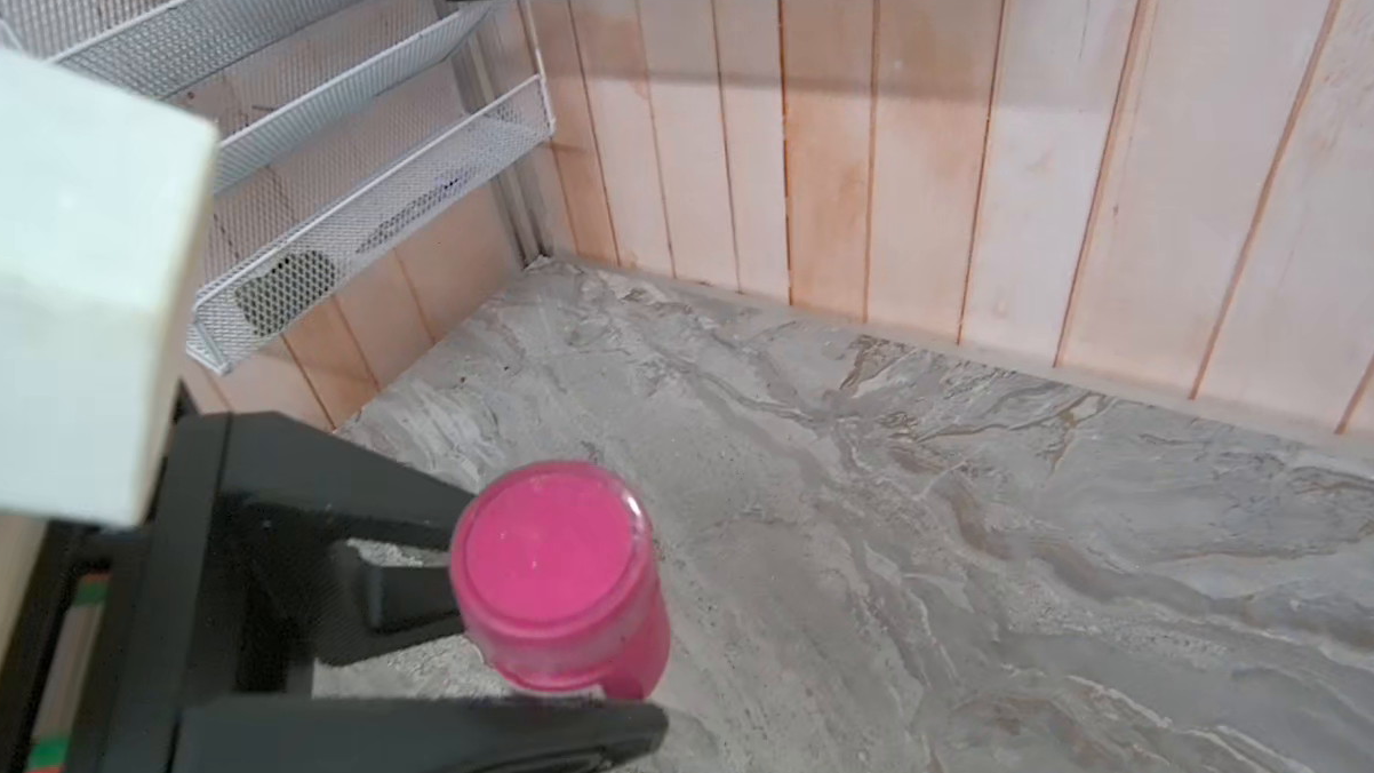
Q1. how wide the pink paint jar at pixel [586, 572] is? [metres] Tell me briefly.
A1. Something like 0.031 m.

